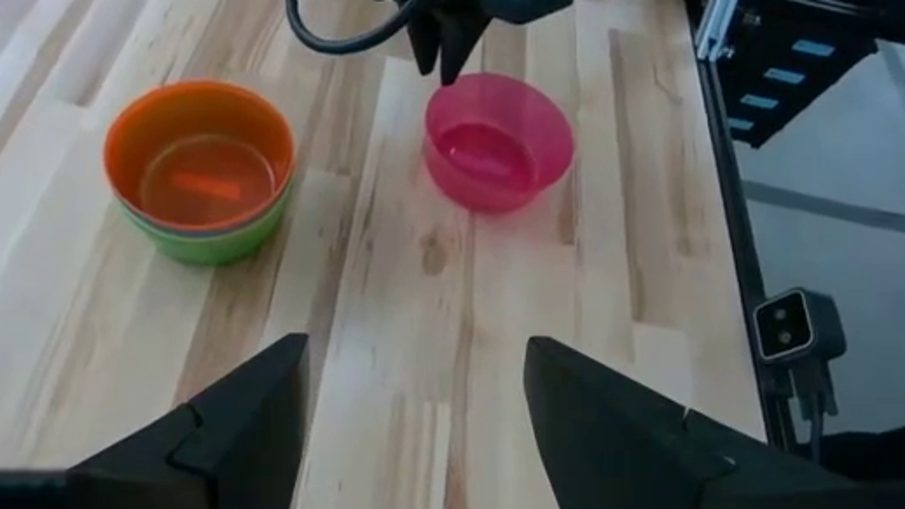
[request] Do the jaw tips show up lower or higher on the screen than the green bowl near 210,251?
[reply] Lower
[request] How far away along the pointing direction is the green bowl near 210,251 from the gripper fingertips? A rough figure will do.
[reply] About 25cm
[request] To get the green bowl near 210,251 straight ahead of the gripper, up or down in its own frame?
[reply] Down
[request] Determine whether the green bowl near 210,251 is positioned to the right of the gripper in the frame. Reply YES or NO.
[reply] NO
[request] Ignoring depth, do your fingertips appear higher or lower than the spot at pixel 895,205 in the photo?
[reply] Lower
